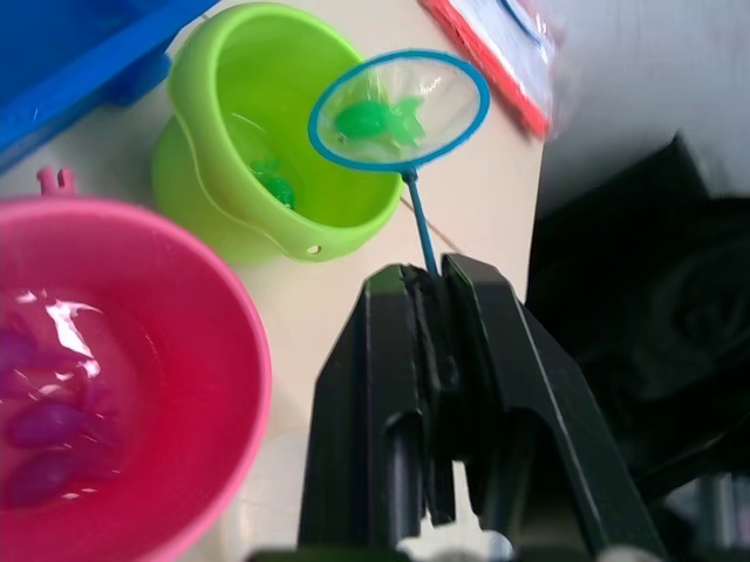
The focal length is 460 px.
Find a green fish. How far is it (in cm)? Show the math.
Location: (363, 120)
Edges: (335, 127), (417, 121)
Apparent span = sqrt((417 - 335)^2 + (127 - 121)^2) = 82 px
Physical span ≈ 3.5 cm
Depth = focal length * physical span / apparent span = 460 * 3.5 / 82 = 19.6 cm
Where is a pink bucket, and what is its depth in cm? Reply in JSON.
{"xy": [87, 227], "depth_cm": 14.4}
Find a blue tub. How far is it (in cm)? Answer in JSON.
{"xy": [72, 69], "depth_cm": 15.0}
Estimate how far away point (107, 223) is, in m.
0.144
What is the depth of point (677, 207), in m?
0.818
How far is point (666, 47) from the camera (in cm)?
69.5
